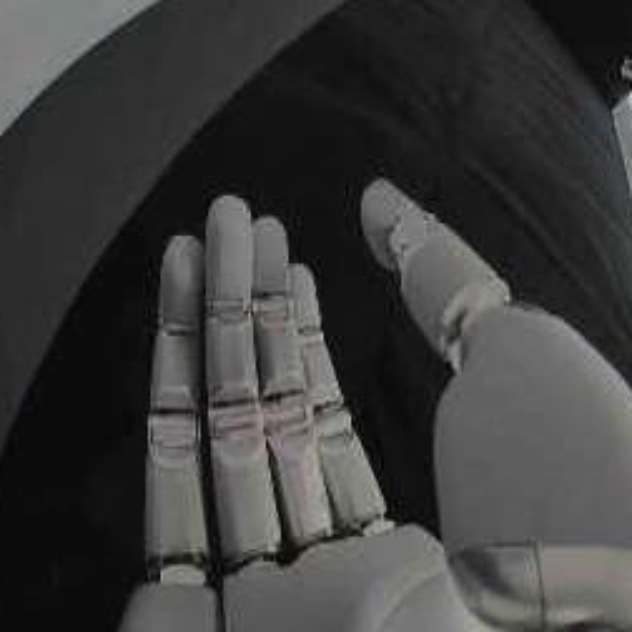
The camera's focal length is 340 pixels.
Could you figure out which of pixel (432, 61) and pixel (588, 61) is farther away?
Pixel (588, 61)
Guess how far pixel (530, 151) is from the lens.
42.9 in
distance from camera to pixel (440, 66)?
40.7 in
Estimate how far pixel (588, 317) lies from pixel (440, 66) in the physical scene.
35.5 in
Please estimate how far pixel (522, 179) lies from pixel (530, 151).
7.1 in
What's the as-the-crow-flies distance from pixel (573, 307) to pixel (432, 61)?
33.5 in
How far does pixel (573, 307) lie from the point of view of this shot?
36.3 in
